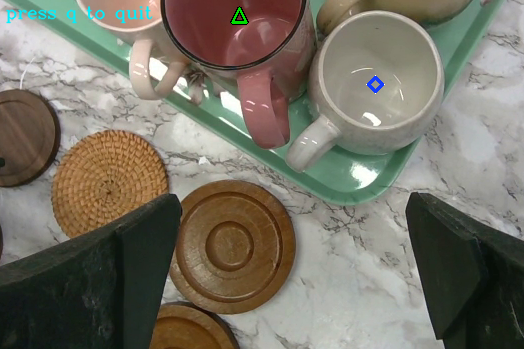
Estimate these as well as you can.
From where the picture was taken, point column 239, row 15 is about 311 millimetres away.
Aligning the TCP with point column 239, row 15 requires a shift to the left.
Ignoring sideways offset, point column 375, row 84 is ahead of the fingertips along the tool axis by 169 millimetres.
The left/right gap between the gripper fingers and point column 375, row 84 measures 63 millimetres to the right.
